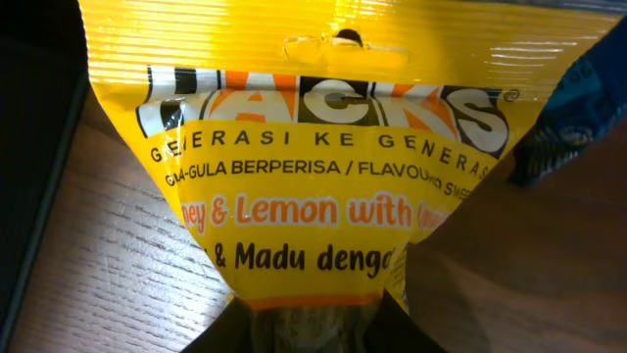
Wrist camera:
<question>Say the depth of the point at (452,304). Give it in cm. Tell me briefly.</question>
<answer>Close to 12.5 cm.</answer>
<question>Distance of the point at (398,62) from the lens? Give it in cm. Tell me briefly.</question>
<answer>7.8 cm.</answer>
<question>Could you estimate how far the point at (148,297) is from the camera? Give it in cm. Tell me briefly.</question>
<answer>Roughly 12.7 cm.</answer>
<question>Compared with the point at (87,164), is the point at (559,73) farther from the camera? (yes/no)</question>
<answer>No</answer>
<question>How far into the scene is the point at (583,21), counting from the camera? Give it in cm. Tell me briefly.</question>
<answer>Maybe 6.9 cm.</answer>
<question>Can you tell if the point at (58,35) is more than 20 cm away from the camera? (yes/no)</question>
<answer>No</answer>
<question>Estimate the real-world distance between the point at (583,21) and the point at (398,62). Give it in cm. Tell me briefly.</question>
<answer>My estimate is 4.0 cm.</answer>
